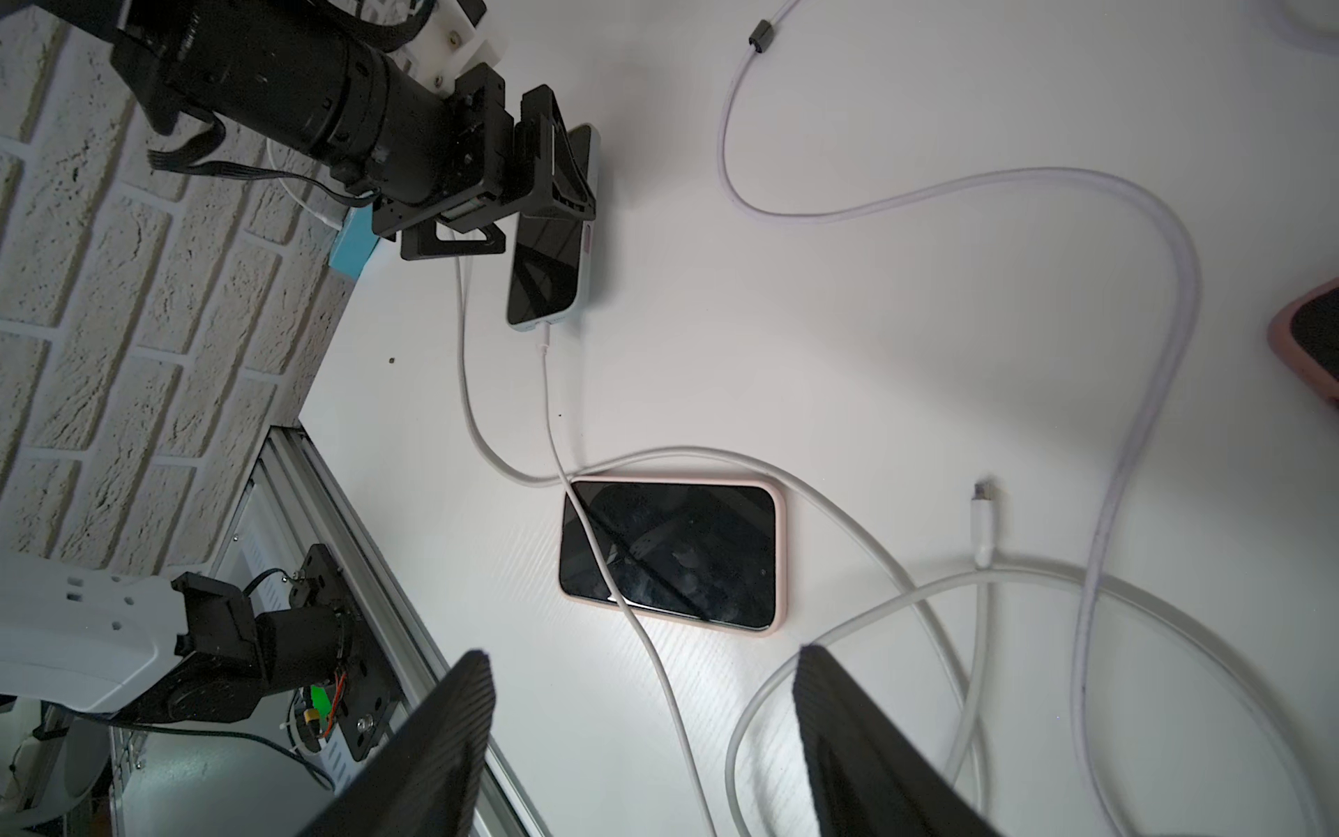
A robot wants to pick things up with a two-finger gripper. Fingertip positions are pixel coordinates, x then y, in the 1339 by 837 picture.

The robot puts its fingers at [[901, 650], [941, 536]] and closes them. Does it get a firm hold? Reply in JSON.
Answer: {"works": false, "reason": "slips"}

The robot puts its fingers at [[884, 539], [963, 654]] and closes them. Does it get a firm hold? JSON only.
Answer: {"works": true}

